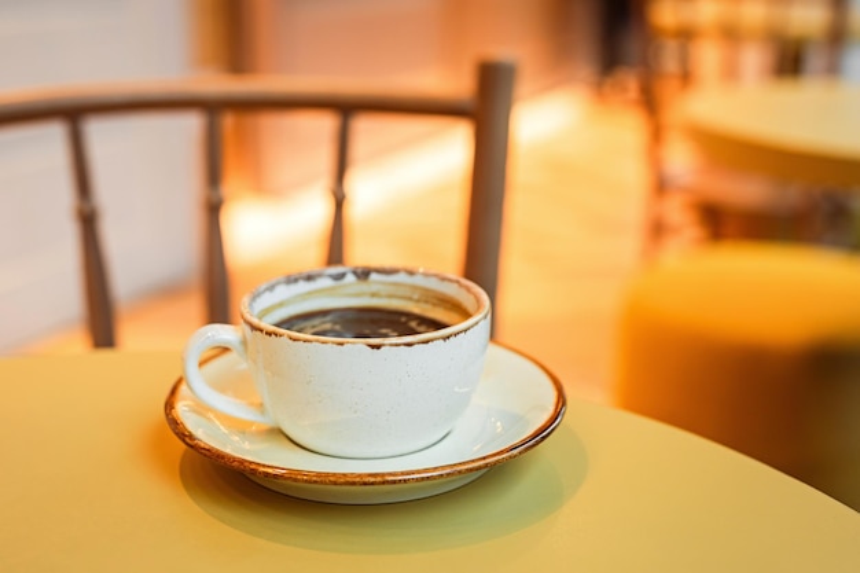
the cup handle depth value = 66 cm
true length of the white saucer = 15 cm
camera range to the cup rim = 62 cm
